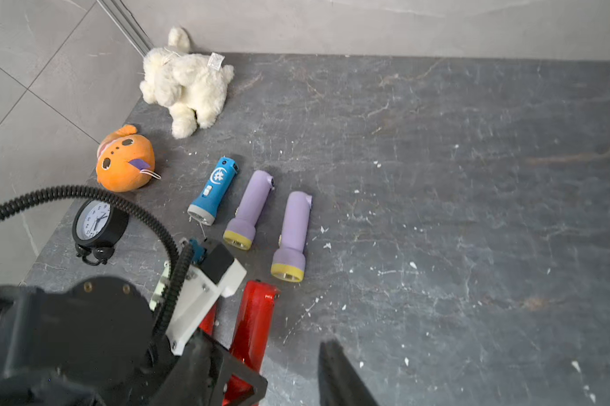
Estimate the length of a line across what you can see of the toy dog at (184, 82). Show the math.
Physical span ≈ 20.9 cm
Endpoints: (151, 49), (218, 115)
Span in pixels = sqrt((218 - 151)^2 + (115 - 49)^2) = 94 px
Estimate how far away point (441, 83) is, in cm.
47.7
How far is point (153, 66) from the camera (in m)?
0.651
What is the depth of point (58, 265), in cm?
62.1
